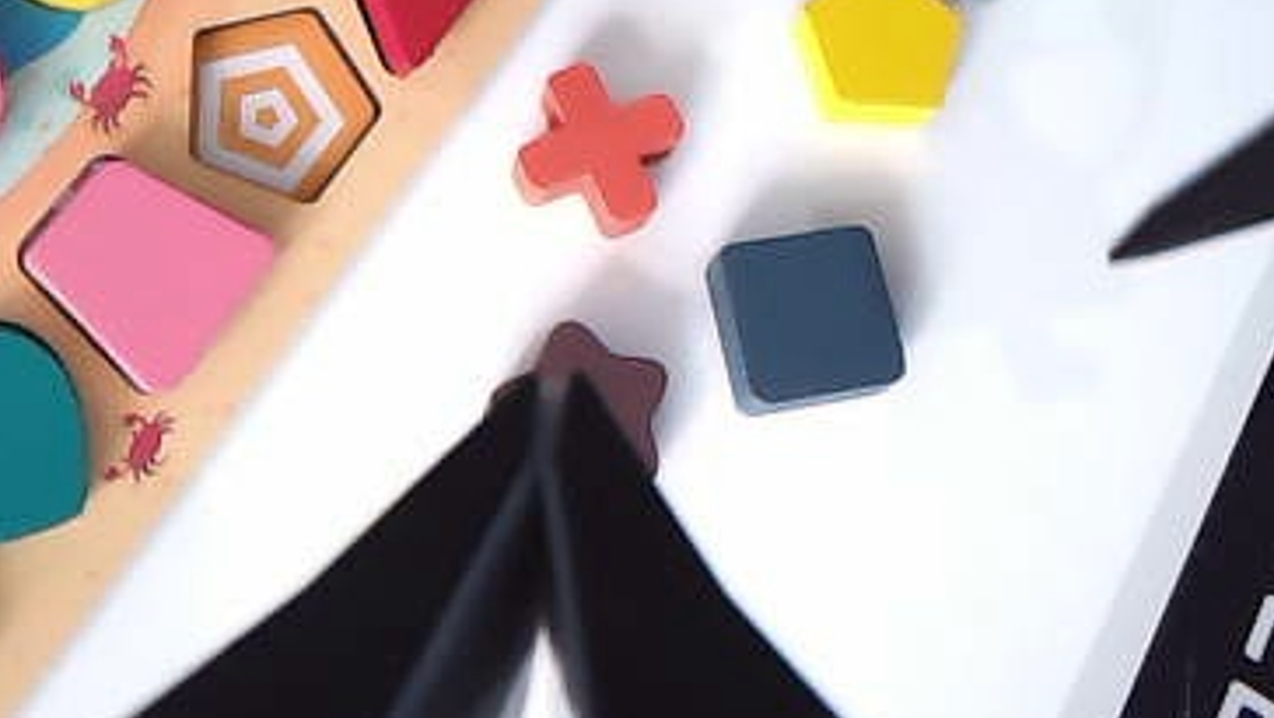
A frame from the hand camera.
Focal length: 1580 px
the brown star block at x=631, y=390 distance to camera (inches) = 13
